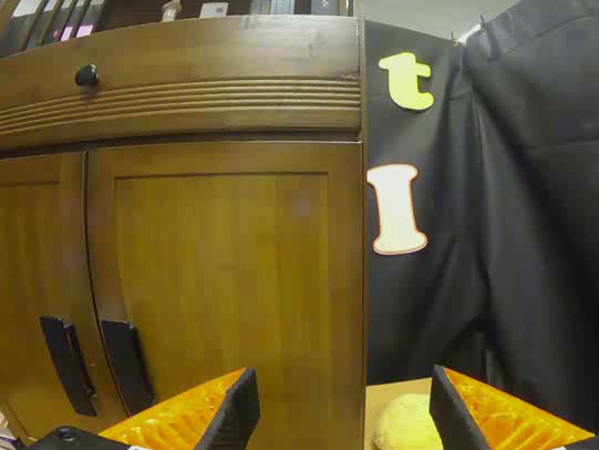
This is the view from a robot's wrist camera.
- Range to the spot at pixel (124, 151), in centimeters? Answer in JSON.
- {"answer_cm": 32.1}
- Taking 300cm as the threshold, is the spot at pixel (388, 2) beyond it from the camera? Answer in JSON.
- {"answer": false}
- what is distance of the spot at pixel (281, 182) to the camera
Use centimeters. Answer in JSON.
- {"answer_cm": 32.2}
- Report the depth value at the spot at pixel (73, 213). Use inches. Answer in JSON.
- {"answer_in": 12.6}
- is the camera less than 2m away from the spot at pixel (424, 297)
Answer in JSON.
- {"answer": true}
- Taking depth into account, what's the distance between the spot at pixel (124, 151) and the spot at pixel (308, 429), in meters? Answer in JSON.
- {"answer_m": 0.390}
